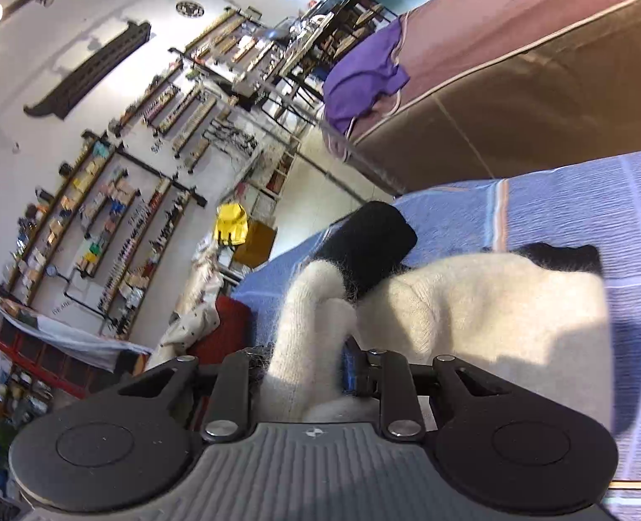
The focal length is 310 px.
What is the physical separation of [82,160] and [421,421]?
283.4 cm

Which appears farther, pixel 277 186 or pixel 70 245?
pixel 277 186

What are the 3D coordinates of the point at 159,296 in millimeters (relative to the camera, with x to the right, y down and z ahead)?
(-1334, 294, 2325)

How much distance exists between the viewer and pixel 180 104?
2.840m

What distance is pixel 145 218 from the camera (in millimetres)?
2284

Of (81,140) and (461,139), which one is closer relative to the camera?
(461,139)

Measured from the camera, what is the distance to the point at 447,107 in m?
0.565

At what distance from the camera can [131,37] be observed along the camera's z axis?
7.456ft

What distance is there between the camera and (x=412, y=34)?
69.2cm

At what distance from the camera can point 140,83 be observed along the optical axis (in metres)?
2.490

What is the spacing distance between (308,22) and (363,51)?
279.9 centimetres

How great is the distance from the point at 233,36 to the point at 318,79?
163.2 centimetres

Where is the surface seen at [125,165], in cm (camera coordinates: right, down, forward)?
(-166.9, -82.1, 220.6)

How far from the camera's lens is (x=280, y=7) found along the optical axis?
3627 millimetres

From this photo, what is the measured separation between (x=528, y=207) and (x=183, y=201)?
108.64 inches

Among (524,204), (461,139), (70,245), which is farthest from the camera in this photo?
(70,245)

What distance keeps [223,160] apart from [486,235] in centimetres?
318.8

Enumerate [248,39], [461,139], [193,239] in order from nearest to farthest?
[461,139], [193,239], [248,39]

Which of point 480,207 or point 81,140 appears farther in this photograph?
point 81,140

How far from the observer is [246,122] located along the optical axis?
3.381 metres

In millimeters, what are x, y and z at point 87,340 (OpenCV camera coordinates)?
(-1765, 607, 1820)

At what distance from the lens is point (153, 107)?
2.594 m

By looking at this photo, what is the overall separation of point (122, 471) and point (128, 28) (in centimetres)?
407.0
